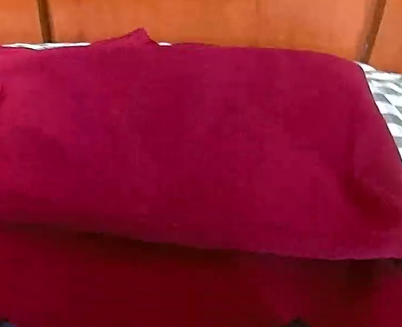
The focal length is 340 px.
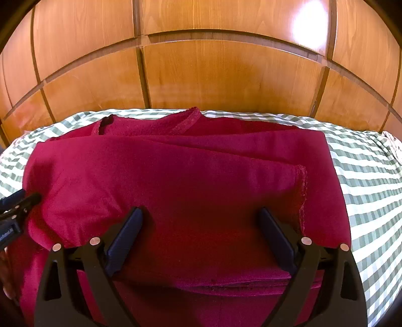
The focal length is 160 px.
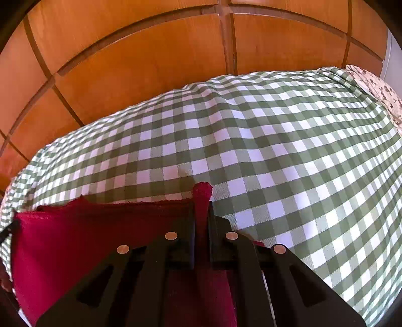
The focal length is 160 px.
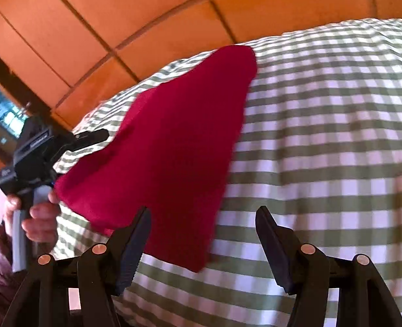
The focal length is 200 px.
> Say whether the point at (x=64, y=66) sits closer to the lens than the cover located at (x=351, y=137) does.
Nope.
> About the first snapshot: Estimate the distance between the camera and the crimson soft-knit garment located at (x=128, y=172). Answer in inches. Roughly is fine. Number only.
5
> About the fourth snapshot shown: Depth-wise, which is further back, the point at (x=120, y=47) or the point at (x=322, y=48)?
point at (x=120, y=47)
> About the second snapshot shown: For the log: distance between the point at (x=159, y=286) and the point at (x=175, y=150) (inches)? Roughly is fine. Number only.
4
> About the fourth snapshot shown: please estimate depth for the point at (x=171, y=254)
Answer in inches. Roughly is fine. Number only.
7
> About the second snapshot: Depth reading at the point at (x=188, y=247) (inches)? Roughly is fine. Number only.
3
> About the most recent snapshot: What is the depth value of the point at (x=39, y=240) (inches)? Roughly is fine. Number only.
7
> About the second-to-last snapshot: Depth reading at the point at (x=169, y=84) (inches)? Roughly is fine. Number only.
11
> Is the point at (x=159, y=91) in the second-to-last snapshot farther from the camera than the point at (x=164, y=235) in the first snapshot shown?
Yep.
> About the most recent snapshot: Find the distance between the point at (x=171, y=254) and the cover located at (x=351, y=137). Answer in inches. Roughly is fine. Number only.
8
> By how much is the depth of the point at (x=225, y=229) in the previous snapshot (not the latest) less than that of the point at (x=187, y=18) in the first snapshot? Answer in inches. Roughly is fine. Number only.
11
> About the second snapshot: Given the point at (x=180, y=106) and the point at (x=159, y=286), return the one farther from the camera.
point at (x=180, y=106)
